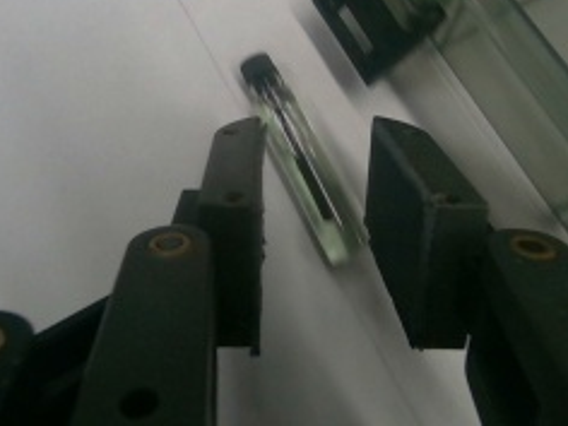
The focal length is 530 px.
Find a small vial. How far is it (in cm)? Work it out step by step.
Position in the image: (302, 164)
Edge pixels: (251, 58), (351, 258)
Span in pixels = √((351 - 251)² + (258 - 58)²) = 224 px
True span ≈ 5.3 cm
Depth = focal length × true span / span in pixels = 530 × 5.3 / 224 = 12.5 cm
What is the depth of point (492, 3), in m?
0.091
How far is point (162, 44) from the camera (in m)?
0.138
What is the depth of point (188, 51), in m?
0.137
